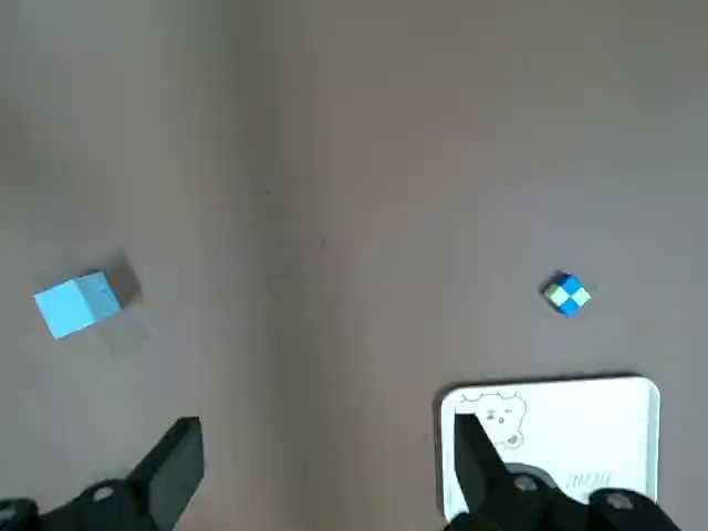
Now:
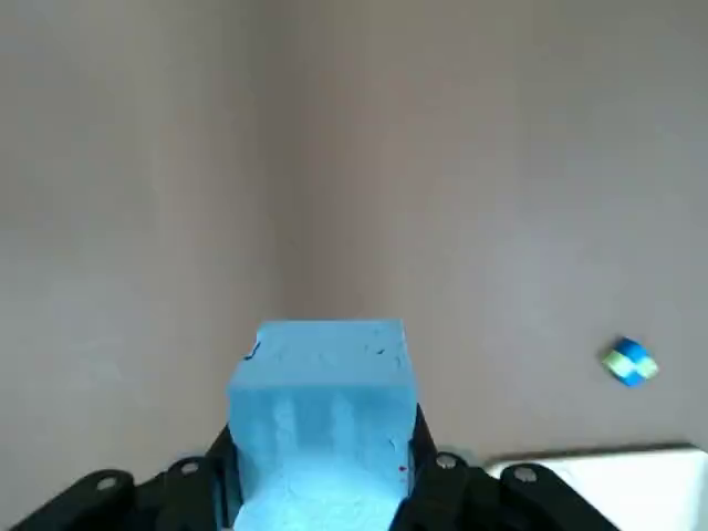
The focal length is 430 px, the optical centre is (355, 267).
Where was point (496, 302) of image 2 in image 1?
[441, 240]
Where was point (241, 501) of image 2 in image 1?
on the gripper
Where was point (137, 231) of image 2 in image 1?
[144, 185]
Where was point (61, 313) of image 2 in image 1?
[85, 254]
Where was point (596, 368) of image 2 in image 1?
[539, 301]
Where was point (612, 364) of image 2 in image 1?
[551, 295]
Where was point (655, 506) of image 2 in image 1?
[604, 432]
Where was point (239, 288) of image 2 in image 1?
[224, 230]
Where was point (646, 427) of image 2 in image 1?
[590, 356]
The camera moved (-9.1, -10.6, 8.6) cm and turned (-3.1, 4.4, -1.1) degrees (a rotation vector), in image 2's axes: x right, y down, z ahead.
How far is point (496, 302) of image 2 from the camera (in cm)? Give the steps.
Match in image 1: (441, 240)
Lens distortion: small
With the camera's turn undone = (441, 240) rotated by (3.1, -4.4, 1.1) degrees = (408, 218)
Shift in x = 408 - 496 = -88 px
Pixels from centre = 408 - 355 = 53 px
Depth = (focal length * move right - pixels from centre * move ahead) / shift = (430 * (-9.1) - 53 * 8.6) / (-88) = (-3913 - 455.8) / (-88) = -4368.8 / (-88) = 49.6 cm
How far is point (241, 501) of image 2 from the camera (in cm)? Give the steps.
Match in image 1: it moves with the camera, so can't triangulate
Estimated depth ~ 12.6 cm
